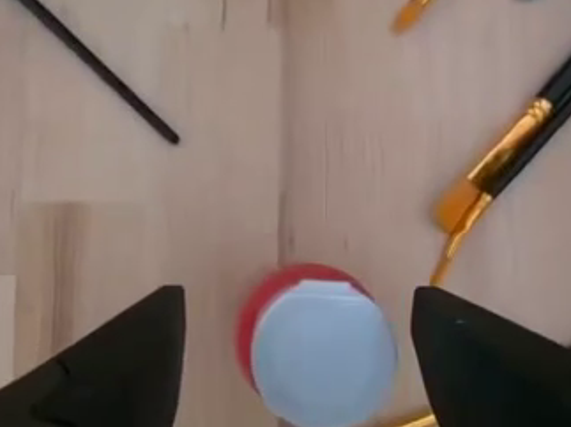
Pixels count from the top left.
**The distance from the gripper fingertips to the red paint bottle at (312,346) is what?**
0.008 m

